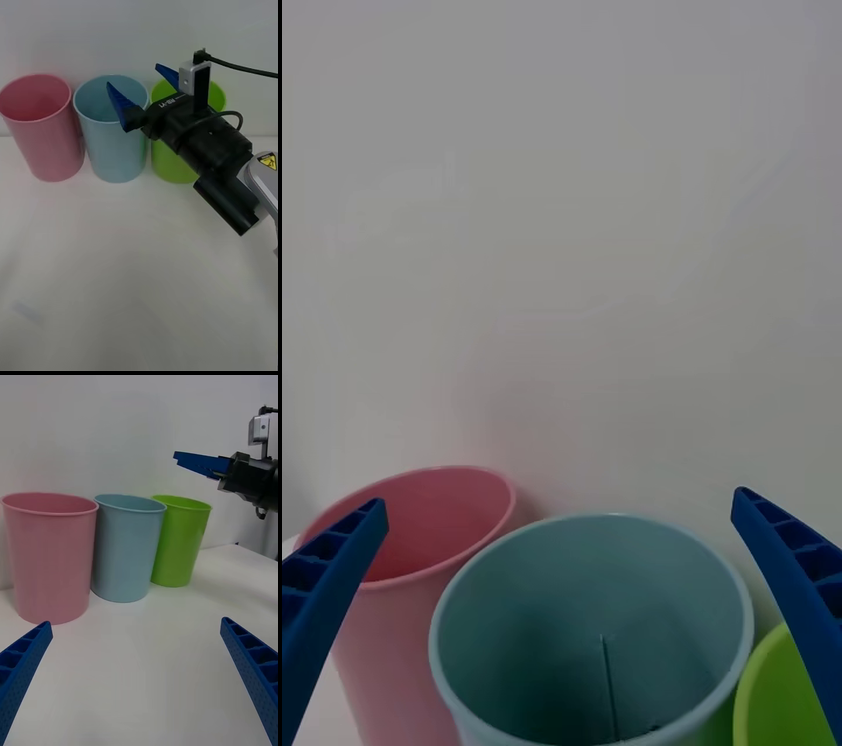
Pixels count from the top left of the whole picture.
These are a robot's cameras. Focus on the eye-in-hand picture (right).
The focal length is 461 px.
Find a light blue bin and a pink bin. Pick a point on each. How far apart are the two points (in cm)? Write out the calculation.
Light blue bin: at (590, 619), depth ≈ 32.7 cm
Pink bin: at (412, 548), depth ≈ 43.6 cm
Difference in the image plane ≈ 16.3 cm
Depth difference = 43.6 - 32.7 = 10.9 cm
Distance = sqrt(difference in the image plane^2 + depth difference^2) = sqrt(16.3^2 + 10.9^2) = 19.6 cm
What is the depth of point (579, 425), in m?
0.35
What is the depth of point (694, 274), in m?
0.26
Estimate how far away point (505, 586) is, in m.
0.30
